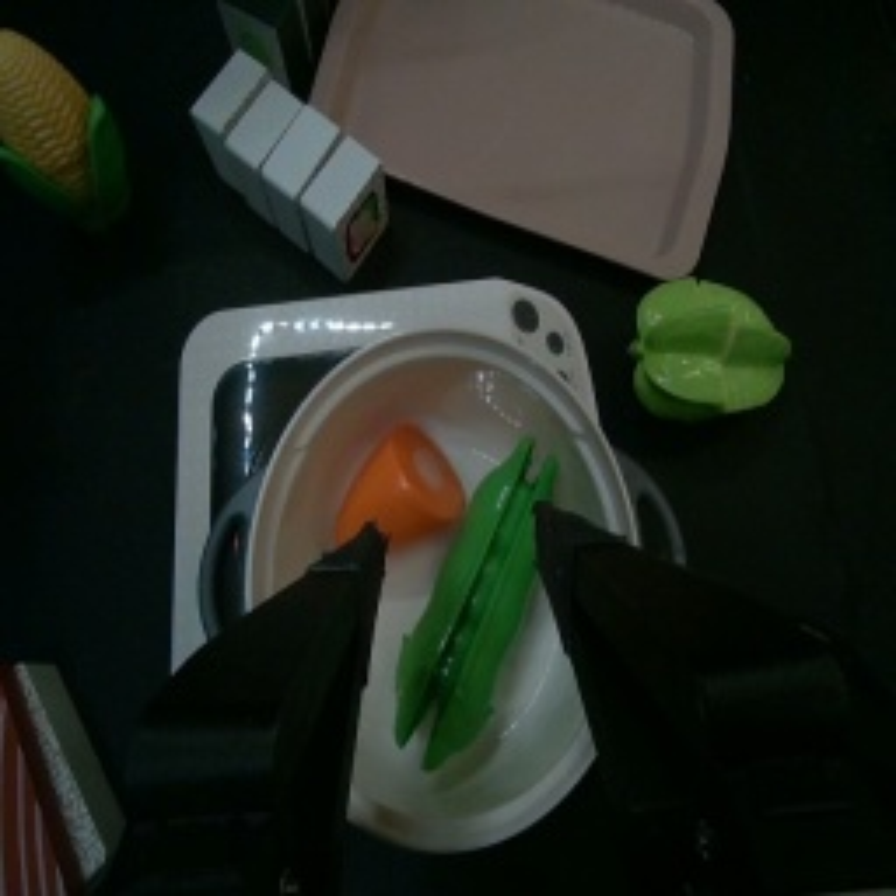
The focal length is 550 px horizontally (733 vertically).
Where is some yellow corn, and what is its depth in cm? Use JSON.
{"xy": [50, 127], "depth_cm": 23.0}
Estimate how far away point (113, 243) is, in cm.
27.8
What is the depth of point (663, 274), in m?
0.269
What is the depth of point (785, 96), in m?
0.304
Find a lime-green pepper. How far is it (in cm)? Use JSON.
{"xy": [712, 344], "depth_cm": 23.2}
